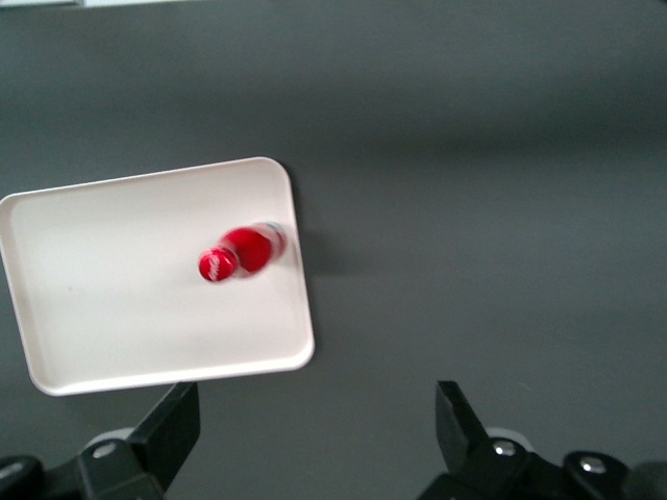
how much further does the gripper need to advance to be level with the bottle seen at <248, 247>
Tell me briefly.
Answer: I'd say 0.199 metres.
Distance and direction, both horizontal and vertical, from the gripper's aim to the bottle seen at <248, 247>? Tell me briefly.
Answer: 0.069 metres to the left and 0.031 metres up, then it's aligned.
